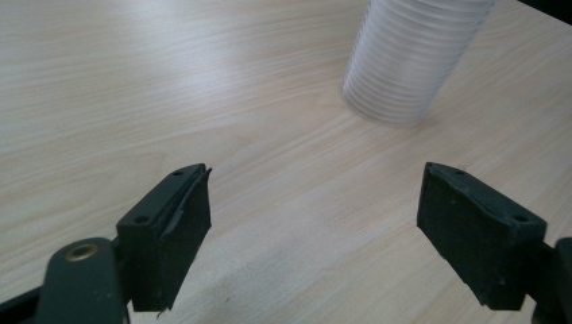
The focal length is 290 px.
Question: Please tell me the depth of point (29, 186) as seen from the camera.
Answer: Close to 15.3 centimetres.

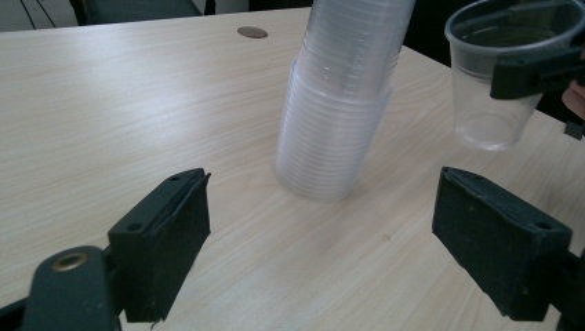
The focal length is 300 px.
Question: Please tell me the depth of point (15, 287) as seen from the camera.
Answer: Close to 16.1 centimetres.

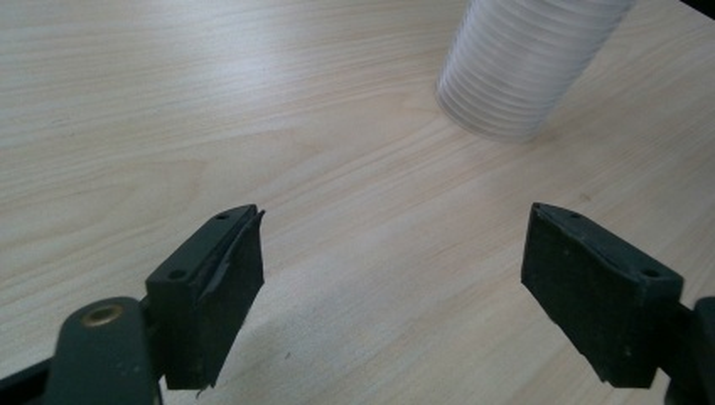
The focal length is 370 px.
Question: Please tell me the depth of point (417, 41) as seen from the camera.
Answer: Close to 26.5 centimetres.

